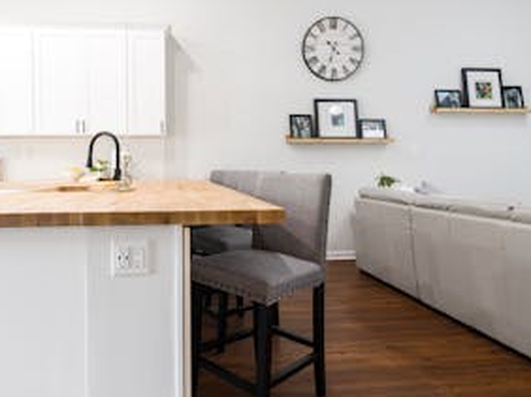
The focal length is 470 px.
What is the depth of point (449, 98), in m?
5.102
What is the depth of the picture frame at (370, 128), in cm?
502.0
